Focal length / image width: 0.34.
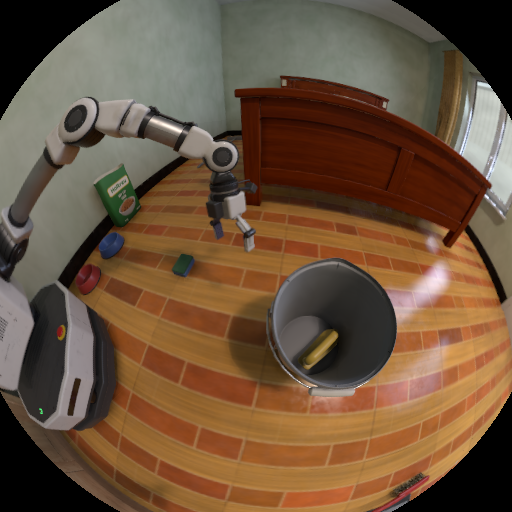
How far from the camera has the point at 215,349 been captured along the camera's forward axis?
49.0 cm

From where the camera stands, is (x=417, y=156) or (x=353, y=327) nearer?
(x=353, y=327)

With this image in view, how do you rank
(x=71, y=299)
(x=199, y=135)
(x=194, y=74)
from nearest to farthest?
(x=199, y=135) → (x=71, y=299) → (x=194, y=74)

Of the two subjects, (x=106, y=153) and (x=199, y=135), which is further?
(x=106, y=153)

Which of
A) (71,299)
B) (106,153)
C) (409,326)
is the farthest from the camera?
(106,153)

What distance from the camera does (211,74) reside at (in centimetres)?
140.3

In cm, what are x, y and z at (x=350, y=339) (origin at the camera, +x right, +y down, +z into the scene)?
(27.9, 24.6, 42.2)

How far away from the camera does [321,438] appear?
0.924ft

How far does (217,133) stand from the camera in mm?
2173

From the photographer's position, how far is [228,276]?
67.3cm

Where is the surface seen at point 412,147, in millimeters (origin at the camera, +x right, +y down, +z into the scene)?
(745, -517, 472)

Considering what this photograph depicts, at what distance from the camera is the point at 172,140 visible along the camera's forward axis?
244 millimetres

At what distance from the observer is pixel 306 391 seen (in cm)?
39.5

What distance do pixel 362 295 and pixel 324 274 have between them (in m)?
0.120

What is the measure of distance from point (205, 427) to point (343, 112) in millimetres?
1231

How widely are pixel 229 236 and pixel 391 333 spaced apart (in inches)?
29.03

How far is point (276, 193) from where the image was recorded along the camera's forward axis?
1080 millimetres

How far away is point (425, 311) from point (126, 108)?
3.876 ft

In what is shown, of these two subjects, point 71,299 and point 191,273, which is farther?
point 191,273

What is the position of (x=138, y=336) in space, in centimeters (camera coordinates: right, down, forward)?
(-43.5, 29.8, 49.6)

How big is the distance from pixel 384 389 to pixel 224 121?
11.261 feet

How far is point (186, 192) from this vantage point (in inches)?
44.82

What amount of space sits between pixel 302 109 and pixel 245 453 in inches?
48.40
